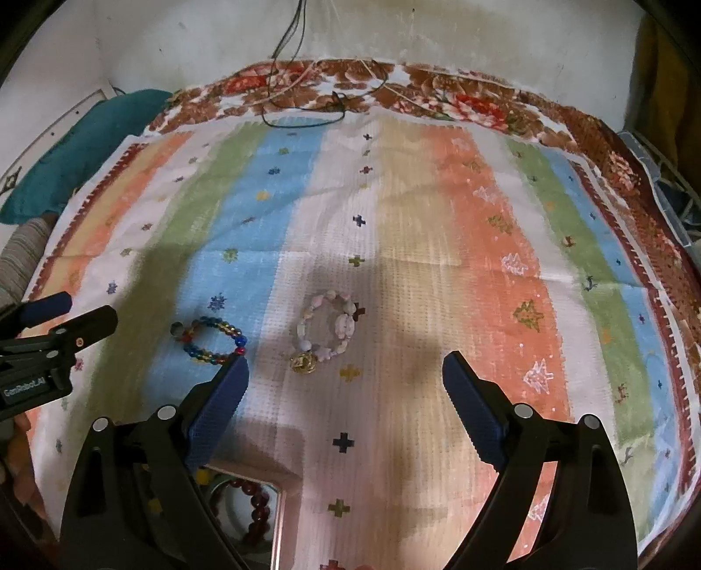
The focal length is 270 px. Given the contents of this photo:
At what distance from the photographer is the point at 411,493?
154 mm

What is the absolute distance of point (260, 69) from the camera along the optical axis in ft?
2.01

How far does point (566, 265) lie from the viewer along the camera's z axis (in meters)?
0.28

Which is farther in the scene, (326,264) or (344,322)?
(326,264)

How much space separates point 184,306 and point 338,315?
0.17m

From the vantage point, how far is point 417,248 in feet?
0.93

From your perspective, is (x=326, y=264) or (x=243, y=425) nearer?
(x=243, y=425)

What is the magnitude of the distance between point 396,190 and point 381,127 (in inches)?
7.92

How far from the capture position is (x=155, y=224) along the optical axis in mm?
322

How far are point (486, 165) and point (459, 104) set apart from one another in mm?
276

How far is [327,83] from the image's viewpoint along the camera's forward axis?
586 mm

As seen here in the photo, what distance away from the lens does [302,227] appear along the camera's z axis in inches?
11.82

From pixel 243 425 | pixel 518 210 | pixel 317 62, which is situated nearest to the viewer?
pixel 243 425

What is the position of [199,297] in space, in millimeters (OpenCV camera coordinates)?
(-160, 12, 256)

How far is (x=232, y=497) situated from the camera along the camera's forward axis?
0.477ft

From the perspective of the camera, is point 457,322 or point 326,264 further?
point 326,264

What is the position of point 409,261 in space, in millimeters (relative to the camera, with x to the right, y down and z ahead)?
(62, -26, 275)

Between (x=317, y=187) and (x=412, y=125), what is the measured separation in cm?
28.6

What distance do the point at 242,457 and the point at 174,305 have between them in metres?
0.17

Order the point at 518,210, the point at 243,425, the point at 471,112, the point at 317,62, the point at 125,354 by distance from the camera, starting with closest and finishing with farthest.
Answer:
the point at 243,425 < the point at 125,354 < the point at 518,210 < the point at 471,112 < the point at 317,62

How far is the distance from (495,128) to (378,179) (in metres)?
0.41

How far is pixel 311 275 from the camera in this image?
0.873ft

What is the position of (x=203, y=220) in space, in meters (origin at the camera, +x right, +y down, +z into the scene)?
(-0.200, -0.090, 0.321)
